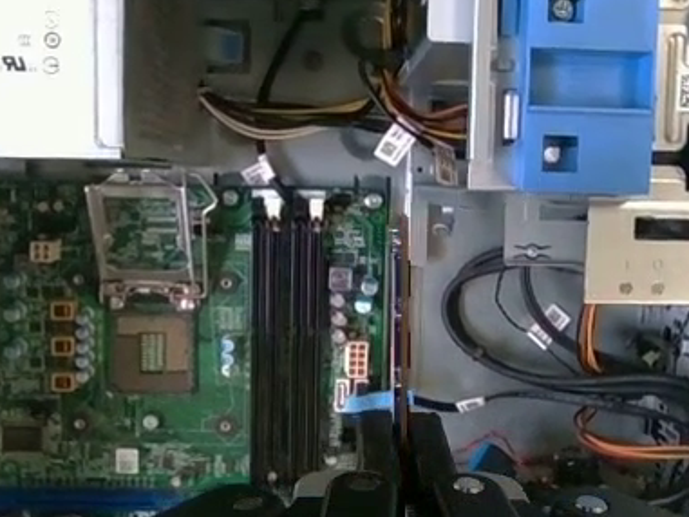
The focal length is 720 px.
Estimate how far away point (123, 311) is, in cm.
36.5
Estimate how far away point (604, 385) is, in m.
0.353
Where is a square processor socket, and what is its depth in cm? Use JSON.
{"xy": [151, 344], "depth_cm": 36.6}
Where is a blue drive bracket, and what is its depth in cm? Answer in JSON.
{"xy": [579, 9], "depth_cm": 20.9}
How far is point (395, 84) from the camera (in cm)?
32.2
